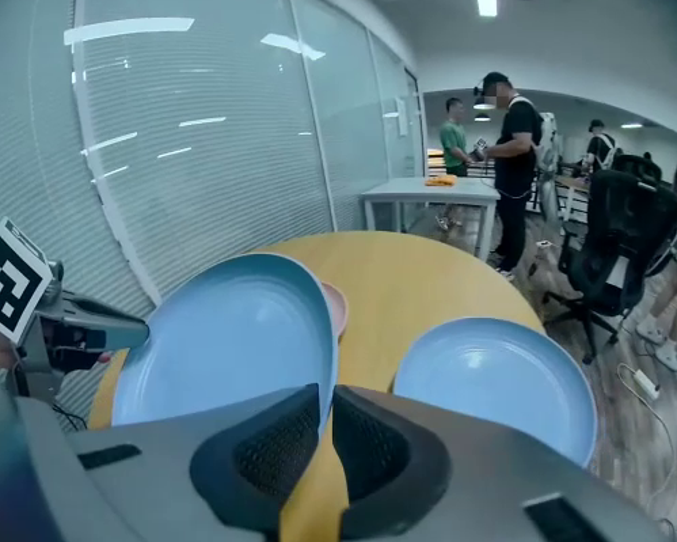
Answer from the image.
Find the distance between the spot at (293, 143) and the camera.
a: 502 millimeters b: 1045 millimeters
b
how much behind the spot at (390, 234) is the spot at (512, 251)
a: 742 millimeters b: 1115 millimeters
a
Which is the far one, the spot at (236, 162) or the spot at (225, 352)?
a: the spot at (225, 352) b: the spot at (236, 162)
b
